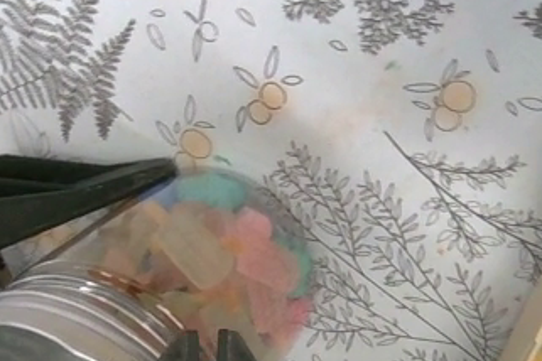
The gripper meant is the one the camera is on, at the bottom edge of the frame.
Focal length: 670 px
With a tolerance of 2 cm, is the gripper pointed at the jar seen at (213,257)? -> no
